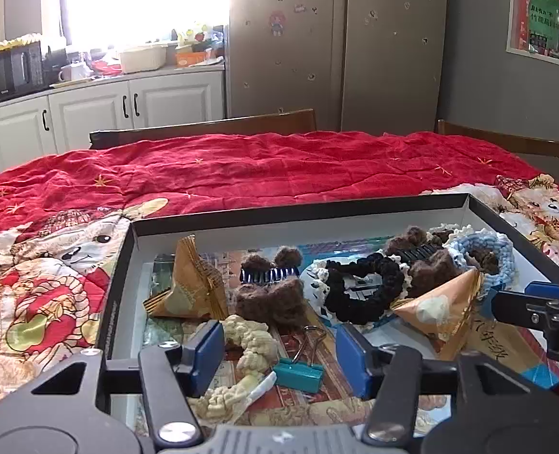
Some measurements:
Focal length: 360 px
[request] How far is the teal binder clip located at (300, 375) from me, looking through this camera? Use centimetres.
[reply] 17.7
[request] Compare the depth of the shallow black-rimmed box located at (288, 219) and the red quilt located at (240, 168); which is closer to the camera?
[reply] shallow black-rimmed box
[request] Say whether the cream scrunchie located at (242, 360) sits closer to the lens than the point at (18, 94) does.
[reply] yes
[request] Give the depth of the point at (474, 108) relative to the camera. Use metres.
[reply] 1.286
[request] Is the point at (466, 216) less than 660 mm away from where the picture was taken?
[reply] yes
